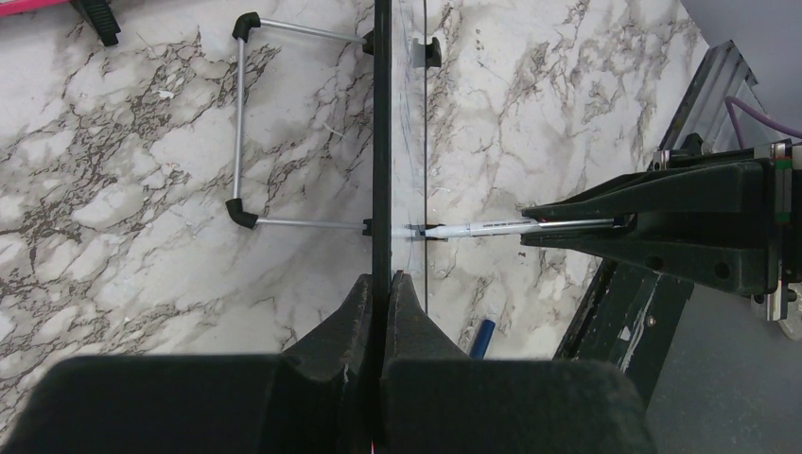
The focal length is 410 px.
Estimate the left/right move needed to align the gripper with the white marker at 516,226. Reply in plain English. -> The left-right offset of the white marker at 516,226 with respect to the end effector is 8 cm right.
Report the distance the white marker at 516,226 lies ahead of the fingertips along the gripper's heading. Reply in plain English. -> The remaining forward travel before the fingers are even with the white marker at 516,226 is 9 cm.
